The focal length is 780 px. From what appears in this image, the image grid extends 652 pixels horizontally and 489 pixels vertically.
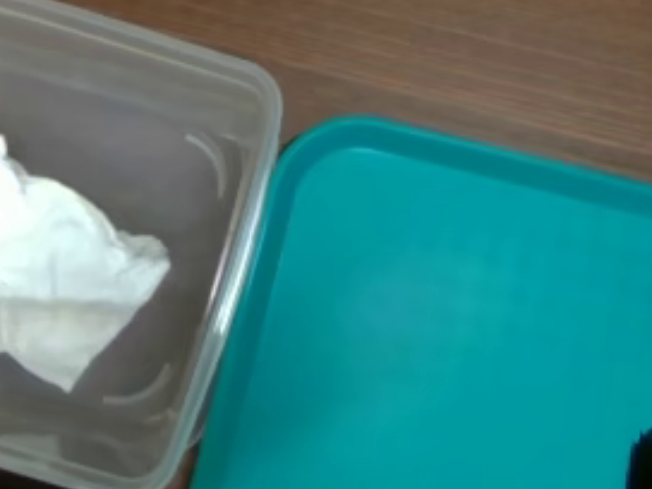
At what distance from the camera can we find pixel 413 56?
1.436 ft

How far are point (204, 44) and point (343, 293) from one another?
0.517 ft

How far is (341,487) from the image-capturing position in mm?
411

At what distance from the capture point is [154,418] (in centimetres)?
40.0

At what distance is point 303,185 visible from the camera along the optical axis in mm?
420

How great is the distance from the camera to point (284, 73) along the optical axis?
43.1 centimetres

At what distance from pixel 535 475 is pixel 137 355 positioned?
0.21 metres

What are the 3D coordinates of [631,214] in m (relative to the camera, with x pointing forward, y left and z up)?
(0.437, -0.165, 0.017)

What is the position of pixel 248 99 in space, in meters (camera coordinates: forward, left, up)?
(0.340, 0.035, 0.064)

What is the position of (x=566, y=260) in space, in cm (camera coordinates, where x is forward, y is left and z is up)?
(43.2, -12.8, -0.7)

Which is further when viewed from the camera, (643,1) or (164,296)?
(643,1)

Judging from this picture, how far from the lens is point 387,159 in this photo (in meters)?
0.43

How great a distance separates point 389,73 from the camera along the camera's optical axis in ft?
1.43

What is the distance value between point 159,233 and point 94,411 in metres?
0.10

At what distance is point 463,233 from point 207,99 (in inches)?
6.10

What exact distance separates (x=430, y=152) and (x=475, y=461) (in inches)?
6.39

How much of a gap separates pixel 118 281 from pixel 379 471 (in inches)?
6.49

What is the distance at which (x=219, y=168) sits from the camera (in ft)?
1.36

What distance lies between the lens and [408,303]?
0.42 meters

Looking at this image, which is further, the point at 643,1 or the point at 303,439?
the point at 643,1
